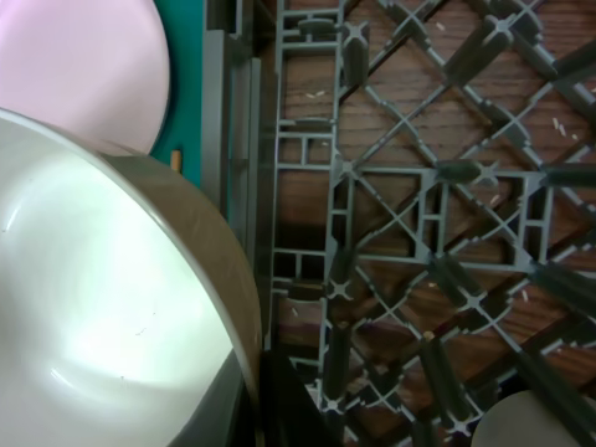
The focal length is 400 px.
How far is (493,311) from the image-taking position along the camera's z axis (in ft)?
0.754

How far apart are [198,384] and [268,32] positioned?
19.9 centimetres

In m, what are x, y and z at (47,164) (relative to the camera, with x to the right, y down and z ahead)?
(-0.074, -0.018, 0.112)

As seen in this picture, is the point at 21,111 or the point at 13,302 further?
the point at 21,111

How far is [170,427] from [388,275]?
0.160 metres

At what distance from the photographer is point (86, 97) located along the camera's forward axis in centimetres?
27.3

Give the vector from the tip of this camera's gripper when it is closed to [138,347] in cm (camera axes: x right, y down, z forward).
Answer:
(-4.5, 0.8, 3.9)

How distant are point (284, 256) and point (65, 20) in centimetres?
22.9

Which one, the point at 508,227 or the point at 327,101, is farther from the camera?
the point at 327,101

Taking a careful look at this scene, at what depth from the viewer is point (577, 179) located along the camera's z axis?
21.7 cm

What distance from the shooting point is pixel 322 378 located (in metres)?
0.260

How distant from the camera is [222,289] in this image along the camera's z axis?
78 millimetres

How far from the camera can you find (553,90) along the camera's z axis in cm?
22.3

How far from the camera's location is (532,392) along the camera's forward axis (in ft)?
0.731

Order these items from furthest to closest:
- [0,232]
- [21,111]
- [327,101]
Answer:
[21,111], [327,101], [0,232]

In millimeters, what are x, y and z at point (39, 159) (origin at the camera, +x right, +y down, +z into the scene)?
(-75, -19, 109)

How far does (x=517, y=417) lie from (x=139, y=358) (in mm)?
191

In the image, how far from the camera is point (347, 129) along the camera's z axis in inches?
9.69

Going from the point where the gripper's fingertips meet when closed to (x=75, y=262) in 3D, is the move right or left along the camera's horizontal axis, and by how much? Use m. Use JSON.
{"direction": "left", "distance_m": 0.065}

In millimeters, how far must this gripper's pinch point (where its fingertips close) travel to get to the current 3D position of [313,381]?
182

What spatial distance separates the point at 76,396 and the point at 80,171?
0.080 m

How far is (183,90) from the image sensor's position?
0.867 feet

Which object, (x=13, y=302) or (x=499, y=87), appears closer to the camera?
(x=13, y=302)

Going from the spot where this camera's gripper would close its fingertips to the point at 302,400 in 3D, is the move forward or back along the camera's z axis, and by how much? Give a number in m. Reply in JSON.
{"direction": "back", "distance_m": 0.027}

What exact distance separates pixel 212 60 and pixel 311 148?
99 millimetres

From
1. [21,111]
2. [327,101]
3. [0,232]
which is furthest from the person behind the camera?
[21,111]

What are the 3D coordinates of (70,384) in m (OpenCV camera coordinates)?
(-0.081, 0.057, 0.135)
